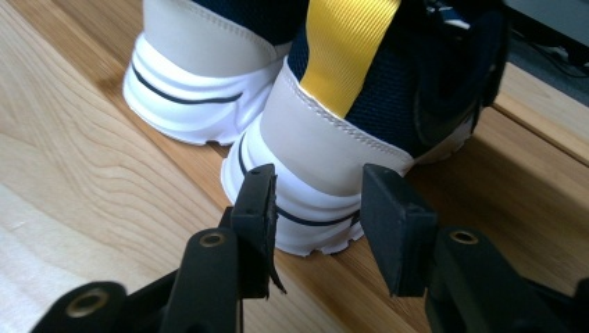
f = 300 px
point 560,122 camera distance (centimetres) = 25.3
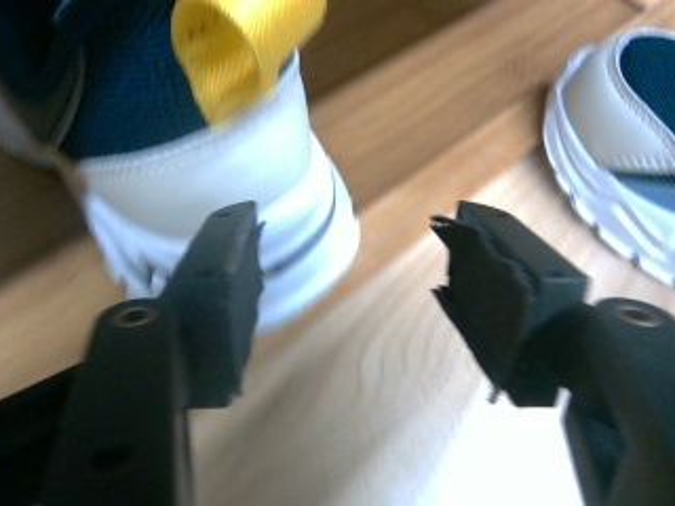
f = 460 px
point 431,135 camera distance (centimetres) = 20.6
